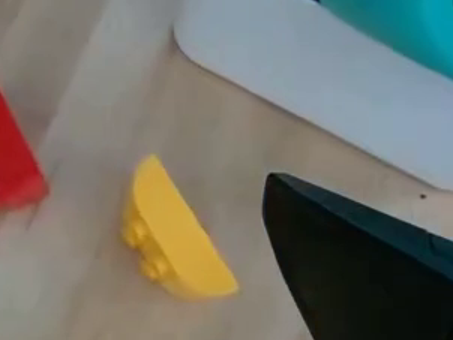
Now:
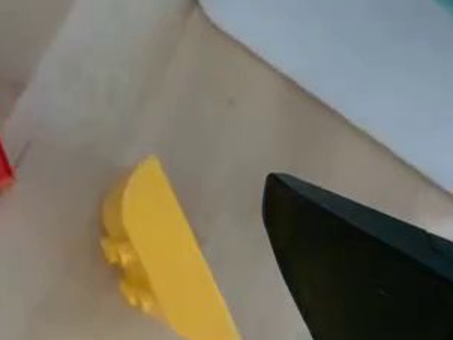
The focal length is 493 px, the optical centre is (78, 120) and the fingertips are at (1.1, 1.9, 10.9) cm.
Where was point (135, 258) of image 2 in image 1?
[147, 229]
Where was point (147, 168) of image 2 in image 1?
[149, 163]
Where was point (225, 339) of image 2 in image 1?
[226, 286]
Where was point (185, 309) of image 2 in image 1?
[189, 263]
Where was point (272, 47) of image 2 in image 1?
[238, 71]
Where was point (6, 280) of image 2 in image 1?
[48, 270]
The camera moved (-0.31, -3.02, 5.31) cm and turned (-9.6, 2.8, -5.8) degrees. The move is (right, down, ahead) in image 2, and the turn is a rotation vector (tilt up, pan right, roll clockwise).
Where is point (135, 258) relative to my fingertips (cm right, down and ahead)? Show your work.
Same point in image 1: (147, 229)
Lens distortion: small
With the camera's turn undone = (147, 229) rotated by (9.6, -2.8, 5.8) degrees = (114, 149)
Parallax in y = 149 - 258 = -109 px
Pixels from centre = 149 - 120 = 29 px
Depth = (focal length · move down - pixels from centre · move ahead) / parallax = (493 · (-3.02) - 29 · 5.31) / (-109) = (-1488.86 - 153.99) / (-109) = -1642.85 / (-109) = 15.1 cm
Right of the camera = (x - centre x) · depth / focal length = (135 - 78) · 15.1 / 493 = 1.7 cm
Down from the camera = (y - centre y) · depth / focal length = (258 - 120) · 15.1 / 493 = 4.2 cm
From the fingertips = (right, down, depth) - fingertips = (1.7, 4.2, 15.1) - (1.1, 1.9, 10.9) = (0.6, 2.3, 4.2) cm
Between the fingers? no
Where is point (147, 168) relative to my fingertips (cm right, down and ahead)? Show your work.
Same point in image 1: (149, 163)
Lens distortion: small
With the camera's turn undone = (149, 163) rotated by (9.6, -2.8, 5.8) degrees = (124, 86)
Parallax in y = 86 - 168 = -82 px
Pixels from centre = 86 - 120 = -34 px
Depth = (focal length · move down - pixels from centre · move ahead) / parallax = (493 · (-3.02) - (-34) · 5.31) / (-82) = (-1488.86 - (-180.54)) / (-82) = -1308.32 / (-82) = 16.0 cm
Right of the camera = (x - centre x) · depth / focal length = (147 - 78) · 16.0 / 493 = 2.2 cm
Down from the camera = (y - centre y) · depth / focal length = (168 - 120) · 16.0 / 493 = 1.6 cm
From the fingertips = (right, down, depth) - fingertips = (2.2, 1.6, 16.0) - (1.1, 1.9, 10.9) = (1.1, -0.3, 5.1) cm
Between the fingers? no
